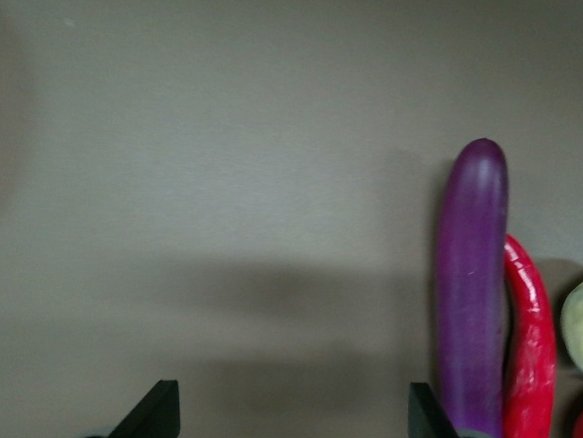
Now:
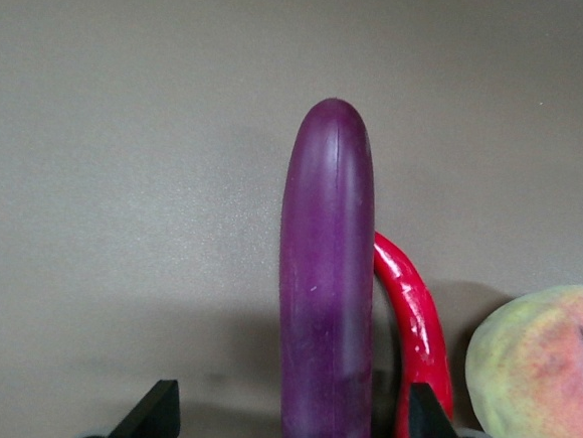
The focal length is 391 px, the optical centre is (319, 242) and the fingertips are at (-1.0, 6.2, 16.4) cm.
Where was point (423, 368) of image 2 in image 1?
[535, 322]
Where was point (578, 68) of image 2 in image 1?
out of view
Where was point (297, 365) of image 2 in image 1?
[458, 324]
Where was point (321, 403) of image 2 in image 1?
[474, 348]
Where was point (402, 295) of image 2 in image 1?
[518, 272]
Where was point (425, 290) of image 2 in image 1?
[535, 268]
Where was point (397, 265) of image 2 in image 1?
[515, 251]
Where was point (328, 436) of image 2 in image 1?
[479, 368]
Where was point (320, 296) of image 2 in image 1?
[474, 278]
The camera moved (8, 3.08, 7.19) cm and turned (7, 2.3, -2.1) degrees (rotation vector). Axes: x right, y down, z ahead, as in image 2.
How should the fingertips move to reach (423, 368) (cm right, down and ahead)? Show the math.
In image 1: (535, 322)
Lens distortion: small
With the camera's turn undone = (535, 322) rotated by (-7, -2.3, 2.1) degrees = (518, 379)
Disparity in x = 518 − 423 = 95 px
Pixels from centre = 518 − 319 = 199 px
Depth = (focal length × move right − pixels from centre × move ahead) ÷ disparity = (391 × 8 − 199 × 7.19) ÷ 95 = (3128 − 1430.81) ÷ 95 = 1697.19 ÷ 95 = 17.9 cm
Right of the camera = (x − centre x) × depth ÷ focal length = (423 − 319) × 17.9 ÷ 391 = 4.8 cm
Down from the camera = (y − centre y) × depth ÷ focal length = (368 − 242) × 17.9 ÷ 391 = 5.8 cm
Offset = (right, down, depth) − fingertips = (4.8, 5.8, 17.9) − (-1.0, 6.2, 16.4) = (5.8, -0.4, 1.5) cm
Would closing now pinch that exact spot? no
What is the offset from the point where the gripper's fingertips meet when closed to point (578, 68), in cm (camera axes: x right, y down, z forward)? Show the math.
In image 1: out of view, so can't triangulate
Depth ≈ 22.7 cm
Right of the camera ≈ 15.2 cm
Down from the camera ≈ -10.2 cm
Offset = (right, down, depth) − fingertips = (15.2, -10.2, 22.7) − (-1.0, 6.2, 16.4) = (16.2, -16.4, 6.3) cm
Would closing now pinch that exact spot? no
